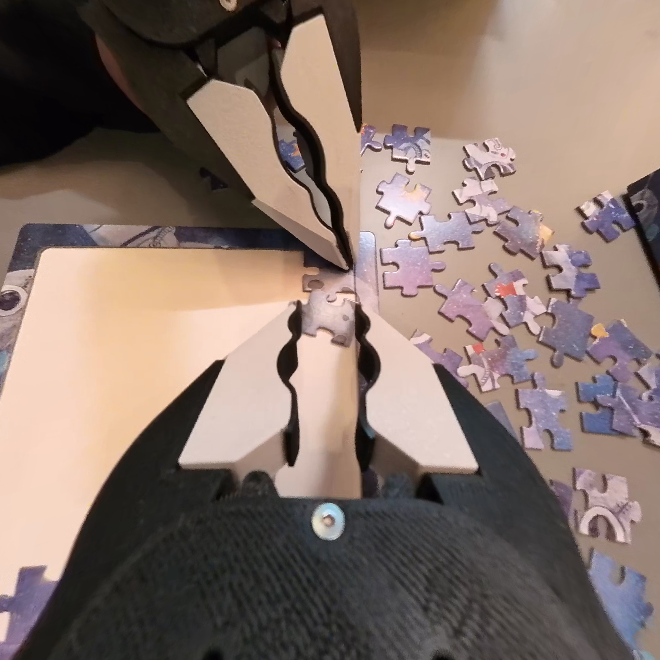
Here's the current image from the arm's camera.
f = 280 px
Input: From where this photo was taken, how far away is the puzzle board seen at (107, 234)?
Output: ~0.170 meters.
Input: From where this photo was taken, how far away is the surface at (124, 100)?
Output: ~0.169 meters.
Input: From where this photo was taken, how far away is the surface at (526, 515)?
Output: ~0.054 meters.
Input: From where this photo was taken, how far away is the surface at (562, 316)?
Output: ~0.170 meters.
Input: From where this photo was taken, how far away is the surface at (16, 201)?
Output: ~0.173 meters.
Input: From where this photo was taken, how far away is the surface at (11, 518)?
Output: ~0.131 meters.
